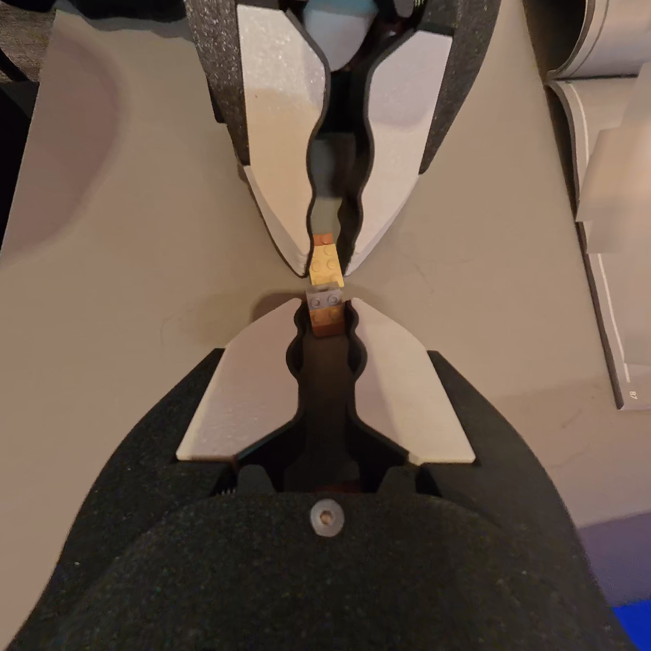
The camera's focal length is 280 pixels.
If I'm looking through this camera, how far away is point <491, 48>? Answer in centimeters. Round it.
Roughly 18 centimeters from the viewpoint.

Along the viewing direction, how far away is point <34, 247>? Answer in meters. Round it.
0.16 meters or so.

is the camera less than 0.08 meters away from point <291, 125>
no

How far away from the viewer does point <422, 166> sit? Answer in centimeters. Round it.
I'd say 11 centimeters.

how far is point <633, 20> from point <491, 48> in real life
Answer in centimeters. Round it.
I get 7 centimeters.

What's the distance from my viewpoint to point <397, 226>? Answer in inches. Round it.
Maybe 6 inches.

